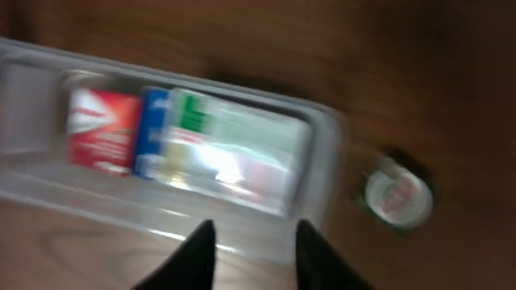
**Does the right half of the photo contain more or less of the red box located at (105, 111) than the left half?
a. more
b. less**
b

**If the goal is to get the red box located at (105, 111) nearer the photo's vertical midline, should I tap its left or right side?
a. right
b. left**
b

